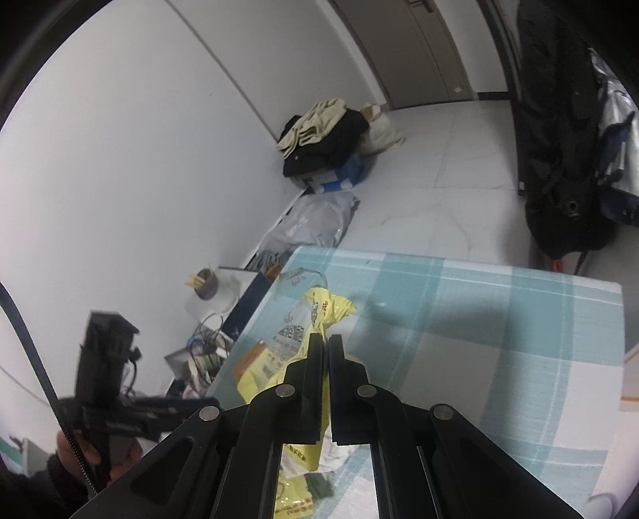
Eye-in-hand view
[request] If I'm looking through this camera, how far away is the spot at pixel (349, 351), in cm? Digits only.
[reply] 23.1
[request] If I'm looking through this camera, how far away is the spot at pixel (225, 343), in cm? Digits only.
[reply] 79.4
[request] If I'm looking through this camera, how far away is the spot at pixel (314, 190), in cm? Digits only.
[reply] 139.1
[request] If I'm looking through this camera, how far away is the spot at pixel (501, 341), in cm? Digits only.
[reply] 15.8
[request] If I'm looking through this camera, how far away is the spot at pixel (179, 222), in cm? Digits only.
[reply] 88.4
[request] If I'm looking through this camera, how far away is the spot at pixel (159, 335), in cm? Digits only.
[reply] 87.1
